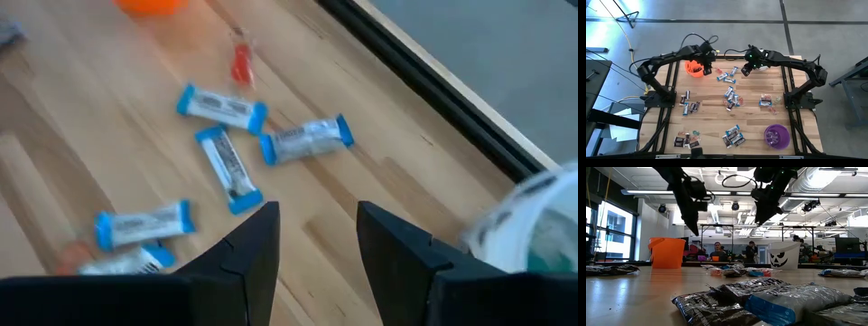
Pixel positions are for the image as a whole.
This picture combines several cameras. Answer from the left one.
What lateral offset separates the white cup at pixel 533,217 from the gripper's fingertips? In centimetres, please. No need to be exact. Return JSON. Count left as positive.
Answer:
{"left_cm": -13}
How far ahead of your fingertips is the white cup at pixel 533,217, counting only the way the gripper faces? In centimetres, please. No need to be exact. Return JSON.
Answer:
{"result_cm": 5}
